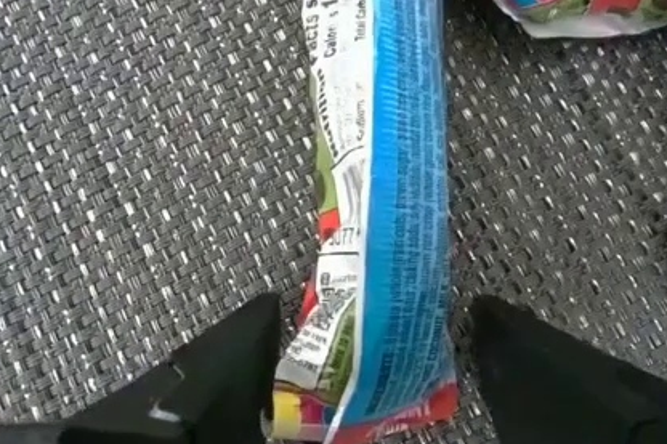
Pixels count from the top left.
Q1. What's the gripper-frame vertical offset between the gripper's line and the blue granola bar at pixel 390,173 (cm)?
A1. 3.4 cm up

